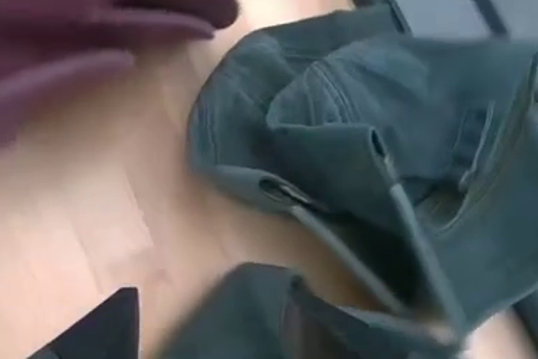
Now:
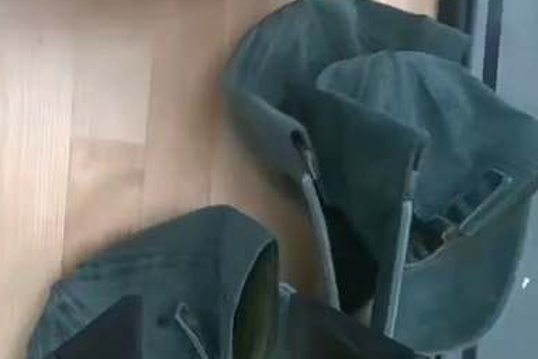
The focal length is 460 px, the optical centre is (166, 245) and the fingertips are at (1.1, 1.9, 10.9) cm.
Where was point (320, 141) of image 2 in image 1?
[296, 168]
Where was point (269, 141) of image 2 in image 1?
[247, 195]
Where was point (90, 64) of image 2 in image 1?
[80, 202]
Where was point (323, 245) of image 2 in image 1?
[341, 253]
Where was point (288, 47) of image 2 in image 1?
[230, 103]
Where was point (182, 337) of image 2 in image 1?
out of view
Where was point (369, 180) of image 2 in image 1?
[351, 181]
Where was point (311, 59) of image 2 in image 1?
[257, 101]
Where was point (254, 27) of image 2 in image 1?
[194, 104]
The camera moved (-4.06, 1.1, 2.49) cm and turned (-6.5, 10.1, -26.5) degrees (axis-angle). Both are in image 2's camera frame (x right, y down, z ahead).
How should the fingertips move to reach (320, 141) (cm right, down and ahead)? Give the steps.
Match in image 1: (296, 168)
Lens distortion: small
Corrected for the turn = (296, 168) rotated by (6.5, -10.1, 26.5) degrees = (248, 166)
Parallax in x = 248 - 320 = -72 px
Pixels from centre = 248 - 166 = 82 px
Depth = (focal length × move right - pixels from centre × move ahead) / parallax = (460 × (-4.06) - 82 × 2.49) / (-72) = (-1867.6 - 204.18) / (-72) = -2071.78 / (-72) = 28.8 cm
Right of the camera = (x - centre x) × depth / focal length = (320 - 166) × 28.8 / 460 = 9.6 cm
Down from the camera = (y - centre y) × depth / focal length = (141 - 245) × 28.8 / 460 = -6.5 cm
From the fingertips = (right, down, depth) - fingertips = (9.6, -6.5, 28.8) - (1.1, 1.9, 10.9) = (8.5, -8.4, 17.9) cm
Between the fingers? no
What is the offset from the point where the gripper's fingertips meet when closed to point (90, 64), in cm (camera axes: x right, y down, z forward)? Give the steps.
Match in image 1: (80, 202)
Lens distortion: small
Corrected for the turn = (80, 202) rotated by (6.5, -10.1, 26.5) degrees = (36, 91)
Parallax in x = 36 - 90 = -54 px
Pixels from centre = 36 - 166 = -130 px
Depth = (focal length × move right - pixels from centre × move ahead) / parallax = (460 × (-4.06) - (-130) × 2.49) / (-54) = (-1867.6 - (-323.7)) / (-54) = -1543.9 / (-54) = 28.6 cm
Right of the camera = (x - centre x) × depth / focal length = (90 - 166) × 28.6 / 460 = -4.7 cm
Down from the camera = (y - centre y) × depth / focal length = (64 - 245) × 28.6 / 460 = -11.3 cm
From the fingertips = (right, down, depth) - fingertips = (-4.7, -11.3, 28.6) - (1.1, 1.9, 10.9) = (-5.8, -13.2, 17.7) cm
Between the fingers? no
